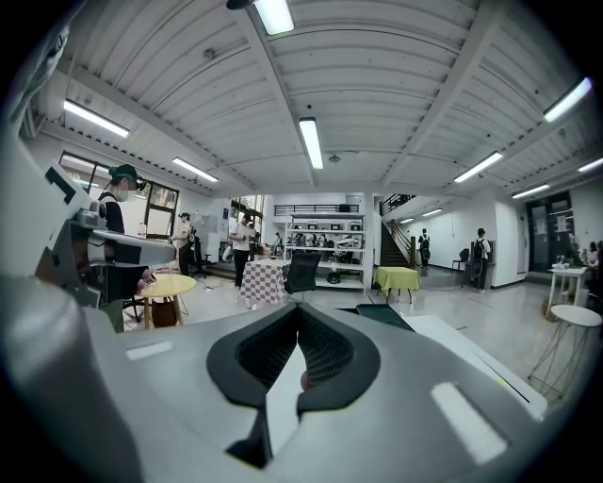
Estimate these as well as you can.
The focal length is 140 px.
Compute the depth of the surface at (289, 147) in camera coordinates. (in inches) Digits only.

97.5

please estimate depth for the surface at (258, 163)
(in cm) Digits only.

307.8

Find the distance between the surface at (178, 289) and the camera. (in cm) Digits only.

85.4

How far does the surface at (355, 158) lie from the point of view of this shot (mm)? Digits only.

2636

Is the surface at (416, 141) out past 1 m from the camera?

Yes.

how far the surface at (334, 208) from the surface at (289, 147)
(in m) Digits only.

3.092

